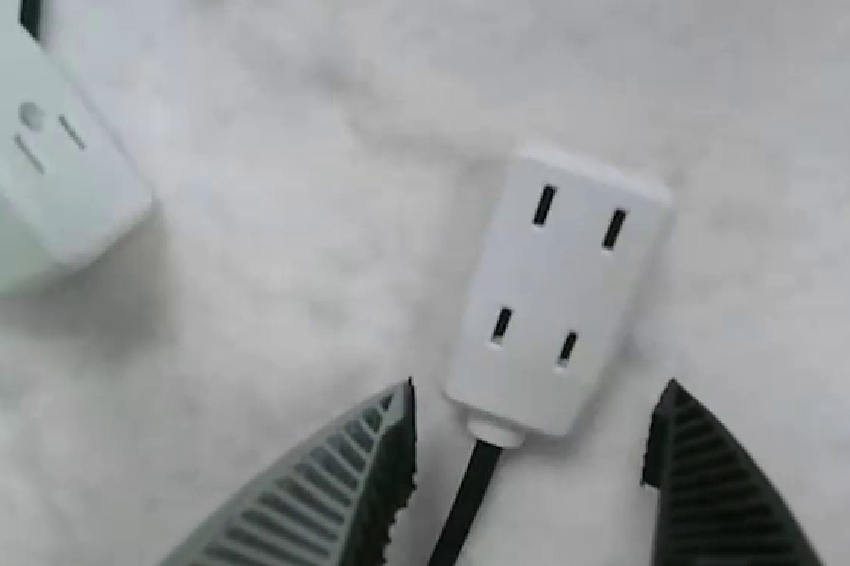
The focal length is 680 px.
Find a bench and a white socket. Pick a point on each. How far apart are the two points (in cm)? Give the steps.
Bench: pixel (774, 49), depth ≈ 12.4 cm
White socket: pixel (552, 292), depth ≈ 12.0 cm
Difference in the image plane ≈ 5.9 cm
Depth difference = 12.4 − 12.0 = 0.4 cm
Straight-line distance = √(difference in the image plane² + depth difference²) = √(5.9² + 0.4²) = 5.9 cm
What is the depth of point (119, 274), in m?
0.152
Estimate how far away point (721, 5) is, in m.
0.124
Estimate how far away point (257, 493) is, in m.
0.095
